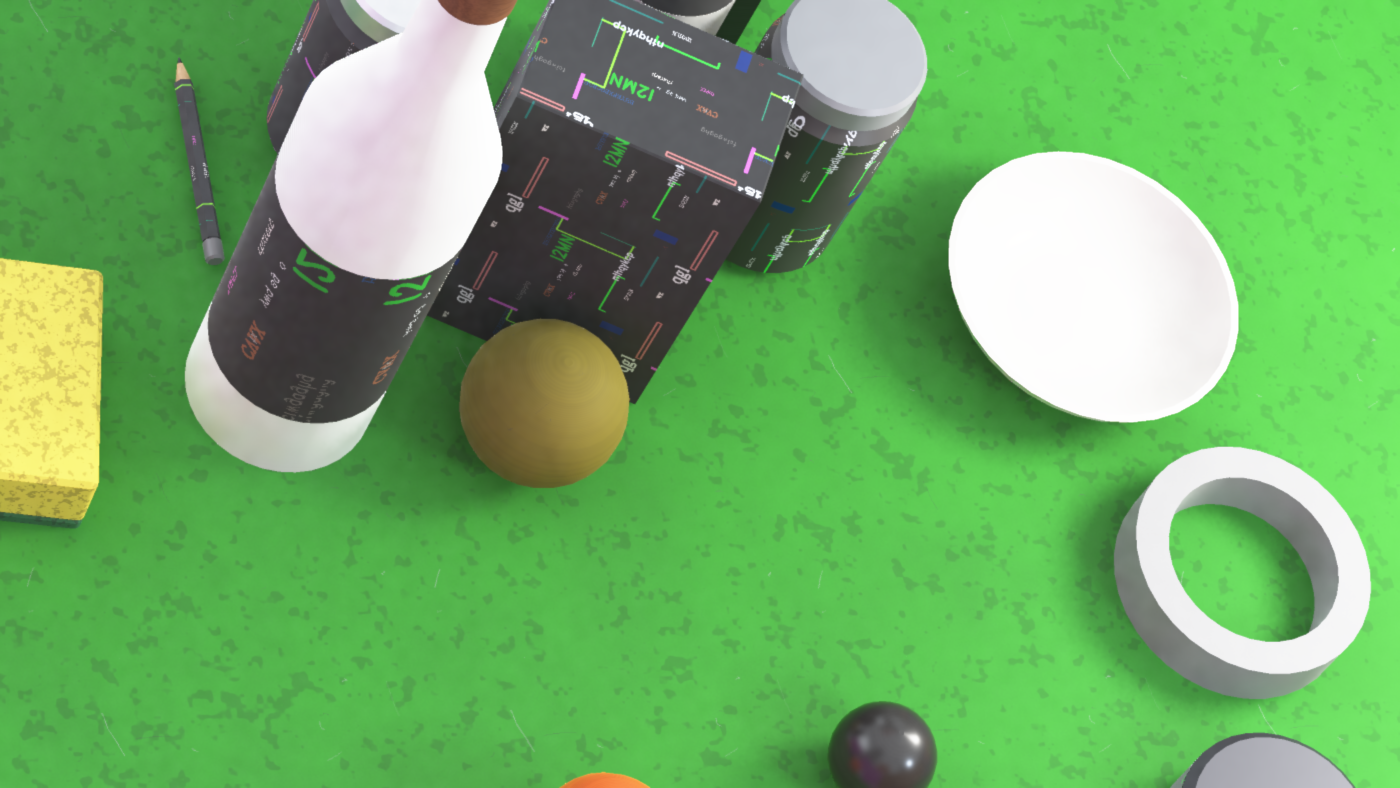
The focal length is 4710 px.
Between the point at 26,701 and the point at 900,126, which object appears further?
the point at 900,126

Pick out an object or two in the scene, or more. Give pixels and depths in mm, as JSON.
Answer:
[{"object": "box", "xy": [618, 179], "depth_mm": 1787}]

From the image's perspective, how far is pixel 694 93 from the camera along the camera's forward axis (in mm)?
1789

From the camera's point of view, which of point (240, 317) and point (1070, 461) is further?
point (1070, 461)

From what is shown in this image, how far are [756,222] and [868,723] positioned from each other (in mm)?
225

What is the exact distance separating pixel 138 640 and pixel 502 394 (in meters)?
0.170

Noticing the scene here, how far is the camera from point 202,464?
182.9 centimetres

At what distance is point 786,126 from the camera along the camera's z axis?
6.132 feet

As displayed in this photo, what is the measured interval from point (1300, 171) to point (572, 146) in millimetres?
431

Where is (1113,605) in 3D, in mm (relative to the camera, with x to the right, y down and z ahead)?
(169, 87, 1931)

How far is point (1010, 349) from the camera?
1972 mm

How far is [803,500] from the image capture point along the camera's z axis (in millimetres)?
1908

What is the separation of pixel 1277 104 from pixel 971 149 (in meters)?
0.156

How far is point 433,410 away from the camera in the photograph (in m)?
1.874

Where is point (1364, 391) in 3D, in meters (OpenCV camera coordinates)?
(0.286, -0.001, 2.026)

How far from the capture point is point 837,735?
71.94 inches

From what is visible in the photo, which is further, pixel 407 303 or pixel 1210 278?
pixel 1210 278

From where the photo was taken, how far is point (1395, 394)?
6.663 ft
